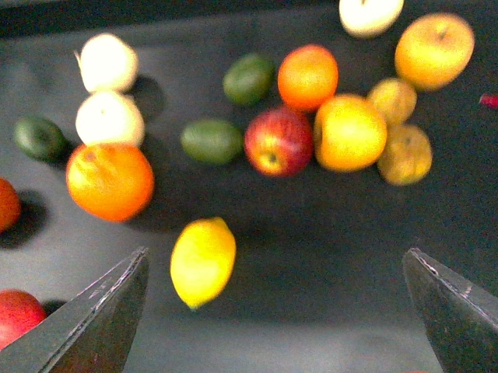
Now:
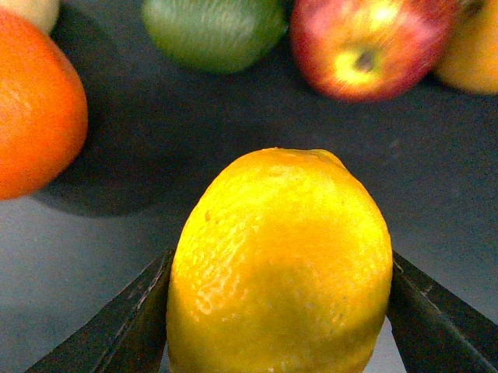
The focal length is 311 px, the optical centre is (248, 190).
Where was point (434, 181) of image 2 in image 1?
[321, 215]
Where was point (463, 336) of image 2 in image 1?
on the gripper
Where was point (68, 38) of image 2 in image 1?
[147, 148]
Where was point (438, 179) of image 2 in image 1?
[323, 214]
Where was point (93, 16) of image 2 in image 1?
[159, 138]
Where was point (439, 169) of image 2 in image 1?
[324, 209]
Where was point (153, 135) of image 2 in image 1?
[183, 193]
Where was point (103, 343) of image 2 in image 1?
on the gripper
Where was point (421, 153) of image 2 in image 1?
[315, 201]
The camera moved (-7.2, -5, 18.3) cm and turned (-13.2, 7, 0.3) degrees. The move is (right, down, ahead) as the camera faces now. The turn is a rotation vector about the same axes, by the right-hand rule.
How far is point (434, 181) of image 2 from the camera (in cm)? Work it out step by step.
Same point in image 1: (321, 215)
Lens distortion: small
Without the rotation = (321, 215) rotated by (13.2, -7, -0.3) degrees = (282, 143)
Parallax in x = 282 - 434 = -152 px
Pixels from centre = 282 - 248 = 34 px
Depth = (focal length × move right - pixels from centre × move ahead) / parallax = (311 × (-7.2) - 34 × 18.3) / (-152) = (-2239.2 - 622.2) / (-152) = -2861.4 / (-152) = 18.8 cm
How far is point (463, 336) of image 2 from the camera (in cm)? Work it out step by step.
Same point in image 1: it moves with the camera, so can't triangulate
Estimated depth ≈ 6.3 cm
